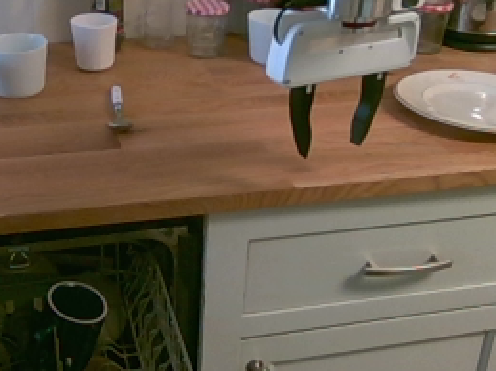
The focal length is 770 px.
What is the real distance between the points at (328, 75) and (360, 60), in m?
0.047
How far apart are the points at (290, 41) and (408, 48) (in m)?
0.178
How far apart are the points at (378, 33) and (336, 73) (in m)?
0.070
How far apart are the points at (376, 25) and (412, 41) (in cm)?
6.3
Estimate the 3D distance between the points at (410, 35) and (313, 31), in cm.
14.6
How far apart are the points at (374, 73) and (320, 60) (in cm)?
9.6
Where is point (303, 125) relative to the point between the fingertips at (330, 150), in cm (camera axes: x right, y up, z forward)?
-4.4, 3.0, -4.9
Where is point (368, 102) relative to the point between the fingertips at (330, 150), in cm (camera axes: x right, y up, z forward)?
4.2, 5.8, -1.6
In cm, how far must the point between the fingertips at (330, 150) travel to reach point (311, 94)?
9.8
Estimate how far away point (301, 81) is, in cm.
85.8
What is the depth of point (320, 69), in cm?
86.4
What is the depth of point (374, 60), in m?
0.896
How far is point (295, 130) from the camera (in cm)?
91.4
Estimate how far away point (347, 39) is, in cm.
86.9
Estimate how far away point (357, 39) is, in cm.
87.6
